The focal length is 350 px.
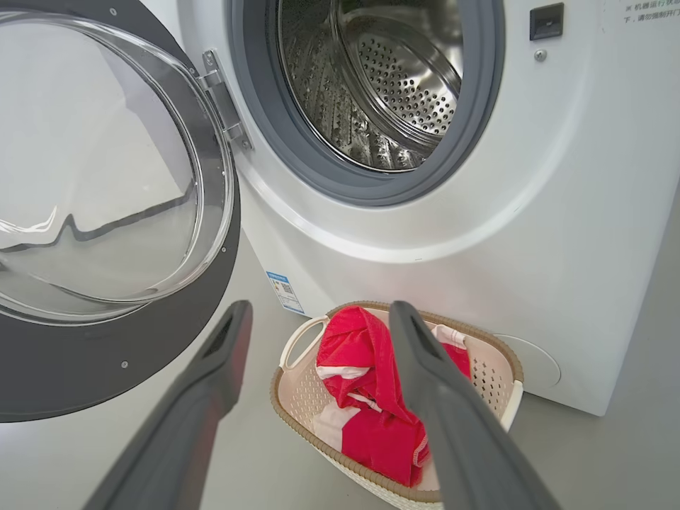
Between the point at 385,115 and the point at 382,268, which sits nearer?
the point at 382,268

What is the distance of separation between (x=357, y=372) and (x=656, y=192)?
1.113 feet

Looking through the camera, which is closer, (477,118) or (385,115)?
(477,118)

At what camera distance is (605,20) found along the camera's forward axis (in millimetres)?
231

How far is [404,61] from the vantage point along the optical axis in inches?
26.23

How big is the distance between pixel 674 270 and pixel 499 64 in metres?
0.591

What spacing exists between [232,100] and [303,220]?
0.681 ft

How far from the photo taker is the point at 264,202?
58.3 centimetres

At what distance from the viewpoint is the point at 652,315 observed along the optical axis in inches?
22.64

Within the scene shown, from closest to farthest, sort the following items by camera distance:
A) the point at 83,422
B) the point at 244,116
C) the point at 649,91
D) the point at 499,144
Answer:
the point at 649,91 → the point at 499,144 → the point at 244,116 → the point at 83,422

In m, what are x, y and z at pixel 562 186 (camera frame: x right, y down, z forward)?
(0.187, -0.058, 0.309)

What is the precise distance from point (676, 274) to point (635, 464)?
1.220ft

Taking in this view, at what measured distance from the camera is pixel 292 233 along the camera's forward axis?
1.934 feet

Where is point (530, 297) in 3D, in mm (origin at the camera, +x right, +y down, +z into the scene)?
(206, 46, 397)

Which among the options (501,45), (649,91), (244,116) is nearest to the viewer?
(649,91)

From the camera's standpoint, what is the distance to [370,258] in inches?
20.25

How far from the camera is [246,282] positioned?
3.159ft

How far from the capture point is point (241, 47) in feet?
1.412

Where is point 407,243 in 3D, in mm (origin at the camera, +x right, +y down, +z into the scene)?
(88, -16, 475)

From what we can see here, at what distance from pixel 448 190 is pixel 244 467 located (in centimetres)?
51.1

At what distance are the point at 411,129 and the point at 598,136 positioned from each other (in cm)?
48.7

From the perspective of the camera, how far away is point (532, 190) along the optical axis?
328 mm

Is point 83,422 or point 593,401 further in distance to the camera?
point 83,422
